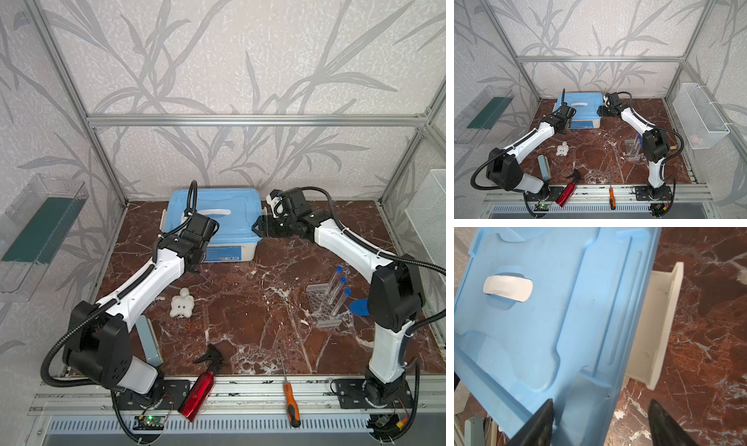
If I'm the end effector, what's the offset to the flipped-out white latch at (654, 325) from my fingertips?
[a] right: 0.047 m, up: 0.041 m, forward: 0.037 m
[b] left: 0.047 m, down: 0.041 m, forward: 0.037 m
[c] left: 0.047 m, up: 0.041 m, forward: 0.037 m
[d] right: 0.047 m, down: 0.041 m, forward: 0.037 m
[a] right: 0.047 m, up: 0.041 m, forward: 0.037 m
